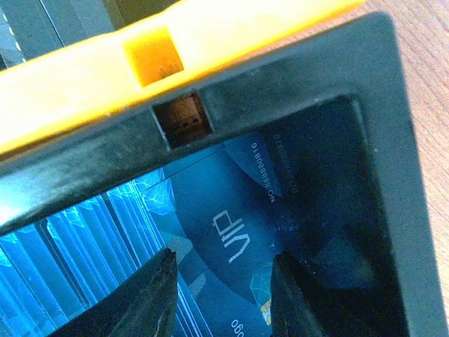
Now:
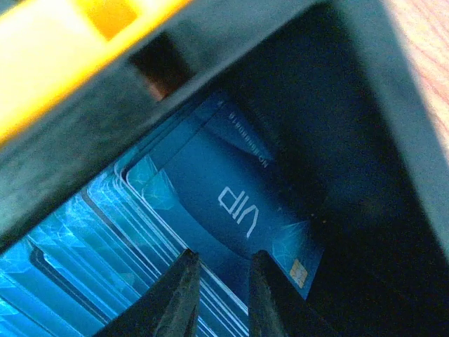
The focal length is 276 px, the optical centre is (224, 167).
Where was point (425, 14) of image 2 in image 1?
out of view
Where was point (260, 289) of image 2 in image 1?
on the gripper
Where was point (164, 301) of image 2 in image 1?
on the gripper
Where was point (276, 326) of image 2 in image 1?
on the gripper
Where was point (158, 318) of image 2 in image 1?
on the gripper
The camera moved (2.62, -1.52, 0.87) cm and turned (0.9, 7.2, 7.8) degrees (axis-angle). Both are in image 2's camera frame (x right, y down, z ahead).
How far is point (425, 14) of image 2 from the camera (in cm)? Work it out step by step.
In image 1: out of view, so can't triangulate
Depth by eye ≈ 13.6 cm
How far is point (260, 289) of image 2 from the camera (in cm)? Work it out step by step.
In image 1: it moves with the camera, so can't triangulate
Depth by eye ≈ 7.8 cm
